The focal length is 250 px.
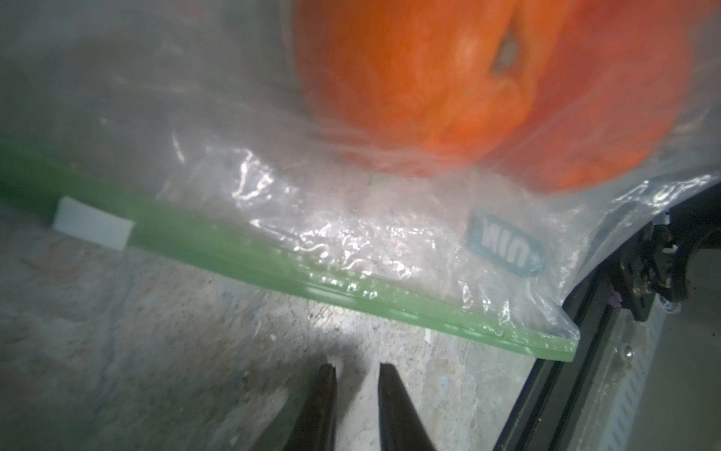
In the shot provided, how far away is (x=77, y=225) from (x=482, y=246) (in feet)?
0.507

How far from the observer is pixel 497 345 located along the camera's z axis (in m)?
0.139

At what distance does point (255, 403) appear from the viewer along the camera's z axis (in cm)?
8.6

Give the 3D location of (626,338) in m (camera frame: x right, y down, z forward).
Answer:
(0.218, 0.083, 0.203)

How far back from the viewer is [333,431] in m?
0.080

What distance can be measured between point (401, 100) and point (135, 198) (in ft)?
0.261

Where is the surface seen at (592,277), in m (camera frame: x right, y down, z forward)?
(0.178, 0.035, 0.191)

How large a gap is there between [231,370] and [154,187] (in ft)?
0.195

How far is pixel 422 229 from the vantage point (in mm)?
114

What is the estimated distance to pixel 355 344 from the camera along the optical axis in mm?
102

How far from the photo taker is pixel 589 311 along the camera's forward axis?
185 mm

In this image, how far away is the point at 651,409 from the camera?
217 millimetres

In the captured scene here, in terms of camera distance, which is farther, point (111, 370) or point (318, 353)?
point (318, 353)

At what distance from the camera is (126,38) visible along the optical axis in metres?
0.069

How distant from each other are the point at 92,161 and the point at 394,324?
0.113 metres

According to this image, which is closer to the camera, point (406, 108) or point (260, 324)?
point (406, 108)

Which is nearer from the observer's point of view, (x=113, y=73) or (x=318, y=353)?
(x=113, y=73)

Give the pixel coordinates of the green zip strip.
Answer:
(273, 253)
